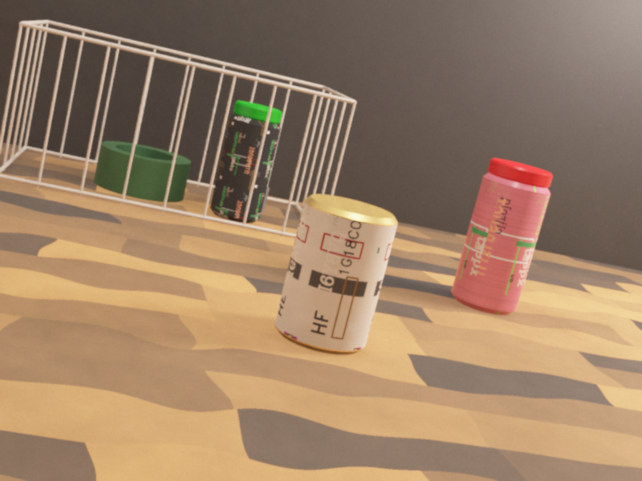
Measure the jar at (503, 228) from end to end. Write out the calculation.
Real span: about 15.6 cm
Opposite edges: (480, 311), (522, 164)
Apparent span = sqrt((522 - 480)^2 + (311 - 164)^2) = 153 px
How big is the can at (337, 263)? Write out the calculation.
Real span: about 12.2 cm
Opposite edges: (314, 350), (354, 200)
Apparent span = sqrt((354 - 314)^2 + (350 - 200)^2) = 155 px
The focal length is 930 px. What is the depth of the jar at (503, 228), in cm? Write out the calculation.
Distance from the camera = focal length * real span / apparent span = 930 * 15.6 / 153 = 94.8 cm
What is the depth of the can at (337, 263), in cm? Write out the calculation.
Distance from the camera = focal length * real span / apparent span = 930 * 12.2 / 155 = 73.2 cm
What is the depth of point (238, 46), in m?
1.289
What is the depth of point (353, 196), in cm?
137.7
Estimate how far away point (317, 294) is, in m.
0.698
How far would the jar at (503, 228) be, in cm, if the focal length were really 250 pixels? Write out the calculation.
Distance from the camera = focal length * real span / apparent span = 250 * 15.6 / 153 = 25.5 cm
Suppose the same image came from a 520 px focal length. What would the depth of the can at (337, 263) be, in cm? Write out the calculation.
Distance from the camera = focal length * real span / apparent span = 520 * 12.2 / 155 = 40.9 cm
